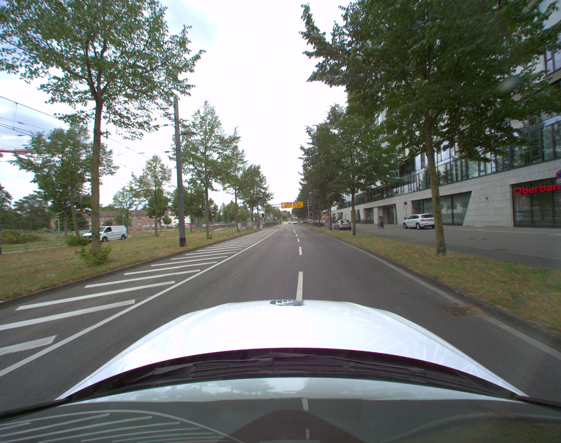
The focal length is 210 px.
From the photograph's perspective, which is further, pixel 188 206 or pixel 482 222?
pixel 188 206

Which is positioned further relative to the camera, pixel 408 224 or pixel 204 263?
pixel 408 224

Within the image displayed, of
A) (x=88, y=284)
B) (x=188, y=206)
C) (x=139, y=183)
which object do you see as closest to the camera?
(x=88, y=284)

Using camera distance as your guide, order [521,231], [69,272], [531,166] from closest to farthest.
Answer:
[69,272] < [521,231] < [531,166]

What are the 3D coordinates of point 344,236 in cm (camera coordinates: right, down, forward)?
(467, 126, 1636)

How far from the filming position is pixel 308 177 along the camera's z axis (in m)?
27.5

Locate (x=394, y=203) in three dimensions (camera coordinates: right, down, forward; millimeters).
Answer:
(19061, -2903, 36297)

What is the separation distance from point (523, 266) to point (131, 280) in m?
10.2

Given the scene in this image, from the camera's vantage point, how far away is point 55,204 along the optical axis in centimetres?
2648

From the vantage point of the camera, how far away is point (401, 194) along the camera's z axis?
34591 mm

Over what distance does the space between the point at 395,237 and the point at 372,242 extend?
4.85 m

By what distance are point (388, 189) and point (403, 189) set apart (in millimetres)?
9519

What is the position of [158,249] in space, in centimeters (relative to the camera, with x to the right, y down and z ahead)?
(-692, 161, 1153)

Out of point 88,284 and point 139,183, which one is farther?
point 139,183

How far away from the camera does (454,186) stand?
23.0 metres

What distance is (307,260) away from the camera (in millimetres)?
7851

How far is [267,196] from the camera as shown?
35.6 m

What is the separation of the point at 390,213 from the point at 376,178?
33.3m

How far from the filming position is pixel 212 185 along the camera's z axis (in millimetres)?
15958

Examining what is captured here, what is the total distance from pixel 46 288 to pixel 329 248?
33.2 feet

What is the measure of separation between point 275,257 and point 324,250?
2.86 m

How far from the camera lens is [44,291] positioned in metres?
4.62

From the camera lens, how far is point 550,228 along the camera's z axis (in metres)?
14.5
